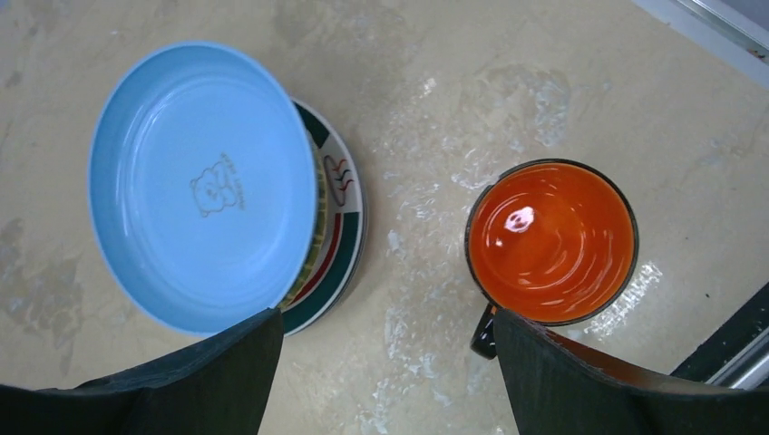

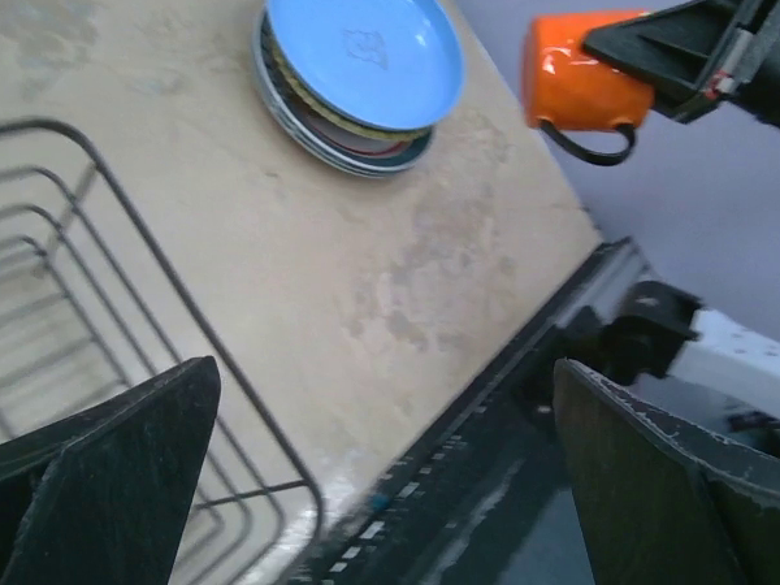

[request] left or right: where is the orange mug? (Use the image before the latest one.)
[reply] right
